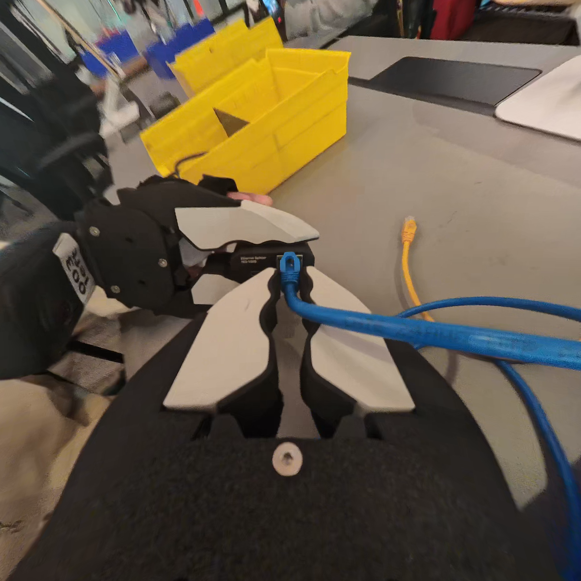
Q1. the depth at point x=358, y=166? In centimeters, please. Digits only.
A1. 36.0

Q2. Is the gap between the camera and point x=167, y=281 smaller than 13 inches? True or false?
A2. True

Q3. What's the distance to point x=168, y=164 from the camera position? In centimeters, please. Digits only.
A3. 45.1

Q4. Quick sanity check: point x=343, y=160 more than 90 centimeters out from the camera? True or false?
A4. False

